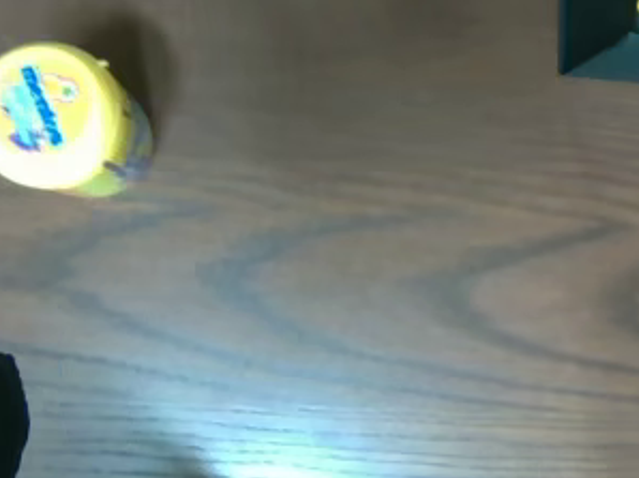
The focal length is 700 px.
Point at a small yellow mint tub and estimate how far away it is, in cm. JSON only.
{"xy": [54, 125], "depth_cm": 26.0}
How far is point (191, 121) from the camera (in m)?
0.358
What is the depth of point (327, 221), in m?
0.356
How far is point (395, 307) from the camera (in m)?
0.352
